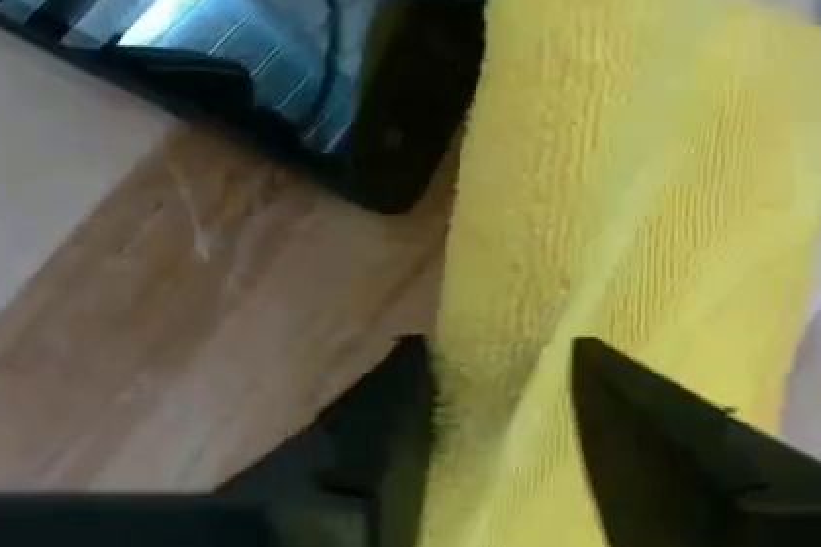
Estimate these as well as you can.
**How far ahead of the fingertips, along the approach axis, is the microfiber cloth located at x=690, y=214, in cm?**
4.9

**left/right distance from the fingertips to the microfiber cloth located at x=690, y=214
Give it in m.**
right: 0.047

